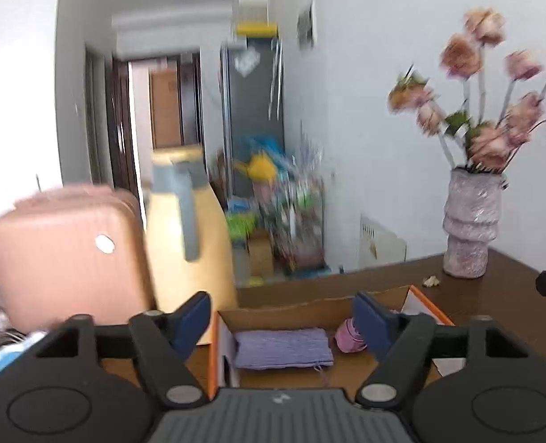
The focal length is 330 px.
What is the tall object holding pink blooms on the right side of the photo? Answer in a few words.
A vase of flowers

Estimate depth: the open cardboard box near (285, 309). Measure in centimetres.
49.6 cm

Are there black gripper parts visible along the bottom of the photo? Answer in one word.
Yes

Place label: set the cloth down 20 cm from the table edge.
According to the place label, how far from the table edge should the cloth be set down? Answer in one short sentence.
The cloth should be set down 20 cm from the table edge.

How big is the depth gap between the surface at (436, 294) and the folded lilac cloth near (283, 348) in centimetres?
15.6 cm

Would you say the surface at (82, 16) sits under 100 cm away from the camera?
no

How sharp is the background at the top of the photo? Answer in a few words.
Soft and blurry

